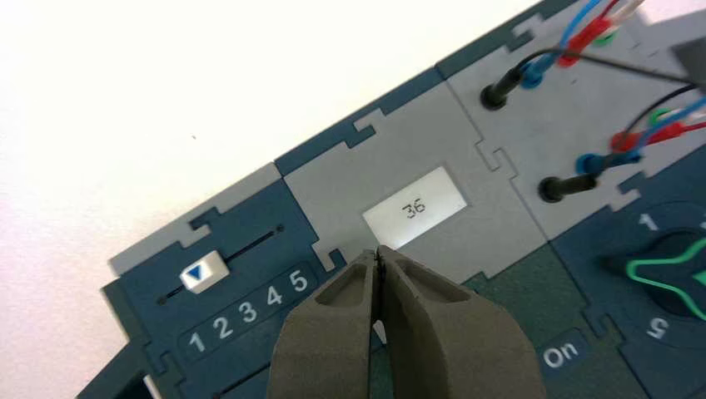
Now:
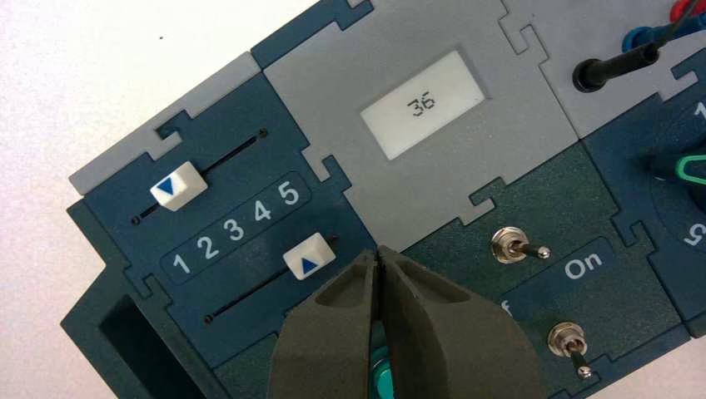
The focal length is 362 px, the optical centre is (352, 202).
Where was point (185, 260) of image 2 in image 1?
[201, 339]
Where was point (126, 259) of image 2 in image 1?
[148, 336]
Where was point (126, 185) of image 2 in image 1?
[158, 269]
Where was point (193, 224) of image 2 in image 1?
[212, 305]
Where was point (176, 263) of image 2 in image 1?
[193, 342]
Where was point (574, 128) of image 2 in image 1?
[543, 232]
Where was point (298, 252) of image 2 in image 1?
hidden
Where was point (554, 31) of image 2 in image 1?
[520, 154]
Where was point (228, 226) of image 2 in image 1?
[243, 308]
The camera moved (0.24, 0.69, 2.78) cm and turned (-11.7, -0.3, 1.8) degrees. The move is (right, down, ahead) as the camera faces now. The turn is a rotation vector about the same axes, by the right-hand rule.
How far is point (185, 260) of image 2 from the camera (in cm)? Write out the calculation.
Match in image 1: (201, 339)
Lens distortion: small
Without the rotation = (201, 339) rotated by (11.7, 0.3, -1.8) degrees = (214, 264)
Shift in x = 214 − 185 = 29 px
Pixels from centre = 214 − 352 = -138 px
Depth = (focal length × move right − pixels from centre × move ahead) ÷ shift = (362 × 0.24 − (-138) × 2.78) ÷ 29 = (86.88 − (-383.64)) ÷ 29 = 470.52 ÷ 29 = 16.2 cm
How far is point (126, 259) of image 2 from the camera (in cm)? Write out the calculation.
Match in image 1: (148, 336)
Lens distortion: small
Without the rotation = (148, 336) rotated by (11.7, 0.3, -1.8) degrees = (164, 262)
Shift in x = 164 − 126 = 38 px
Pixels from centre = 164 − 352 = -188 px
Depth = (focal length × move right − pixels from centre × move ahead) ÷ shift = (362 × 0.24 − (-188) × 2.78) ÷ 38 = (86.88 − (-522.64)) ÷ 38 = 609.52 ÷ 38 = 16.0 cm
